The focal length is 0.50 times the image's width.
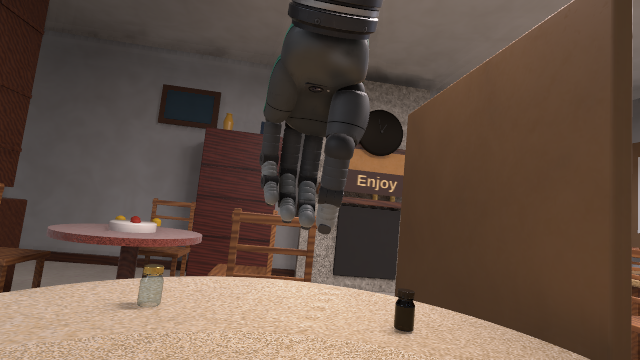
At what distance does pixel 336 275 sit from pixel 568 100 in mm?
3786

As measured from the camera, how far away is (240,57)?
4.891m

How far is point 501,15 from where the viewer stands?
3.344 m

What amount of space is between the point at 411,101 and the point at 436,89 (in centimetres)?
87.8

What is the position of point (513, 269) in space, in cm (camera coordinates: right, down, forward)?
(62.6, 28.9, 105.4)

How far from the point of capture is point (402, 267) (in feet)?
6.301

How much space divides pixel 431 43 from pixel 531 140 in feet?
11.168

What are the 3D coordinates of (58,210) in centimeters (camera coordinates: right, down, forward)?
(-357.8, 41.7, 446.2)

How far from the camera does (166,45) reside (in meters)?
4.742

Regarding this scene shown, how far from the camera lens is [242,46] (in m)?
4.545

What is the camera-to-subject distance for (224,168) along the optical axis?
420.9cm

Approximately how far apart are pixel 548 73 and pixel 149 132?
4.893 metres

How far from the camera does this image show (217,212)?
4.150 m

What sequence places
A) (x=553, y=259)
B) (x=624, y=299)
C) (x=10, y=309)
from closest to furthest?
(x=10, y=309) < (x=624, y=299) < (x=553, y=259)

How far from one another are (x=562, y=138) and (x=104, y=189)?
5.200 metres

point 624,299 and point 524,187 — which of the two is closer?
point 624,299

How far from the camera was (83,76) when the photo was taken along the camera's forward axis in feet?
15.267

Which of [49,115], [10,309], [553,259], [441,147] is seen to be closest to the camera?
[10,309]

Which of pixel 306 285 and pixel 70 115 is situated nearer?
pixel 306 285

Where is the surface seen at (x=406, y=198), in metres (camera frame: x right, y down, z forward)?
(0.524, 0.112, 1.976)

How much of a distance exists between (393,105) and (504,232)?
12.611ft

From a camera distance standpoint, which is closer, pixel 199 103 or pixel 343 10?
pixel 343 10

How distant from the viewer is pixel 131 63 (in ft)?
15.619
